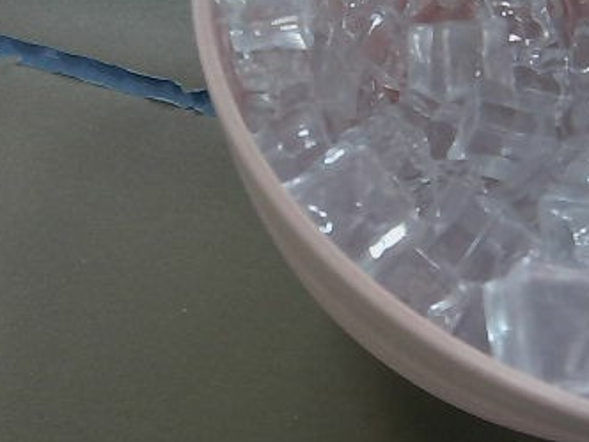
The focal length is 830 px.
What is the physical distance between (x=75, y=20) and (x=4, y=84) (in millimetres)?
35

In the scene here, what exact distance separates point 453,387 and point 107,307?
116 mm

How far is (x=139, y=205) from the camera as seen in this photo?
10.13 inches

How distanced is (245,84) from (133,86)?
10.2 centimetres

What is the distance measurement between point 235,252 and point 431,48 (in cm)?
8.4

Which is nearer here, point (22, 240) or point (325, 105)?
point (325, 105)

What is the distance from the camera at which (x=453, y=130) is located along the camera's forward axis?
0.721 feet

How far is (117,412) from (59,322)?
0.104 feet

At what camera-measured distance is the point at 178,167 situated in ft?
0.868

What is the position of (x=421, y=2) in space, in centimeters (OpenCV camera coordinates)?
(3.7, -6.4, 23.7)

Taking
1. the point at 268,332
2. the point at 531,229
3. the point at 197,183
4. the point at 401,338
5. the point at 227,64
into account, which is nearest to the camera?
the point at 401,338

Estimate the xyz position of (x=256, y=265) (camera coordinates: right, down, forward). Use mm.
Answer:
(-12, 13, 251)

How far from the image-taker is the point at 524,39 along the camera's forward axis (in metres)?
0.235

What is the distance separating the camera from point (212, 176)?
0.867 ft

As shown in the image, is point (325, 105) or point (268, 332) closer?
point (325, 105)

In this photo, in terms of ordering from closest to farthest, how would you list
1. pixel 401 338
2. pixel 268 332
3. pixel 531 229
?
pixel 401 338
pixel 531 229
pixel 268 332

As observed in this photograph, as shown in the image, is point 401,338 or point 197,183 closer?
point 401,338

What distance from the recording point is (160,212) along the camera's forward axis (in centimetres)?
25.7

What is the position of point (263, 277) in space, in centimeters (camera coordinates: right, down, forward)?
(-0.9, 1.7, 24.9)

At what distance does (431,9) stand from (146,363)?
13.2cm

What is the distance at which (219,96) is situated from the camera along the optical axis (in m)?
0.161

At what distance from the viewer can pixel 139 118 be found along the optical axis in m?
0.272

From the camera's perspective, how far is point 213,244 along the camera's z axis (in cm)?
25.3
